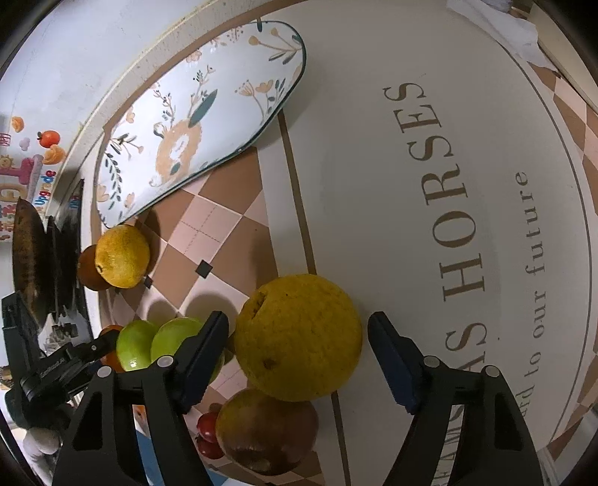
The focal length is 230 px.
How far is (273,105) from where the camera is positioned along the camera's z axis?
12.9cm

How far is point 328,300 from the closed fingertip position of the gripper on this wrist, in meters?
0.042

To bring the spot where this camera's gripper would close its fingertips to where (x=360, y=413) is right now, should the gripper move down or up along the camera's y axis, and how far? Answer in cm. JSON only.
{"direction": "down", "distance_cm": 7.3}

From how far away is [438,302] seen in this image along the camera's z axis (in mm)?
113

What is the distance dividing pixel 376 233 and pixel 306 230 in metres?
0.042

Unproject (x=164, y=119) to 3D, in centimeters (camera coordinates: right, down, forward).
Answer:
(-14.0, -14.0, 18.2)

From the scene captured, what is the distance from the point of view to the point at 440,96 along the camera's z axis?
0.107m

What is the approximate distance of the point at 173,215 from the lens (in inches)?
7.06

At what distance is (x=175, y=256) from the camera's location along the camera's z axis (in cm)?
17.8

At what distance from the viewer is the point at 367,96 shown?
12.4 cm

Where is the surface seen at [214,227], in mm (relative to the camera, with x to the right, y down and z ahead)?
(-62, -20, 163)

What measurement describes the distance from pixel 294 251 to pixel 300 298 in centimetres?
5.5

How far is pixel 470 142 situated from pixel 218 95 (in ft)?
0.640

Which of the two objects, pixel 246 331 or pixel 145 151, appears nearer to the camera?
pixel 246 331

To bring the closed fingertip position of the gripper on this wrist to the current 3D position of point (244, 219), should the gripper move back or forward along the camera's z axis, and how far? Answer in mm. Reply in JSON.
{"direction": "forward", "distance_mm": 25}

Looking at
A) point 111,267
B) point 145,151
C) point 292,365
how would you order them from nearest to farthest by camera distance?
point 292,365
point 111,267
point 145,151

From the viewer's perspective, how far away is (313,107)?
5.38 inches

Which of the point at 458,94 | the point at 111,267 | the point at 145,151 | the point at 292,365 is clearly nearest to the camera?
the point at 292,365

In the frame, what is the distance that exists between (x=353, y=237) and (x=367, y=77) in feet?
0.381

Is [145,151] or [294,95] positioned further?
[145,151]

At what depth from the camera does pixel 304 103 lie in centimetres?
13.9

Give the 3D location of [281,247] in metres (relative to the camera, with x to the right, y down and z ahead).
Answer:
(-0.011, -0.004, 0.145)

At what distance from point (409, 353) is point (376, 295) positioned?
0.052 m

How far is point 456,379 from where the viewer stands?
59 mm

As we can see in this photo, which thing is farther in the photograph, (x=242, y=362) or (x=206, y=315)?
(x=206, y=315)

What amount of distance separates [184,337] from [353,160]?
0.151 m

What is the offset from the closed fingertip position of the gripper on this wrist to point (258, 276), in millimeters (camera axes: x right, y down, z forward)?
(-28, -21, 21)
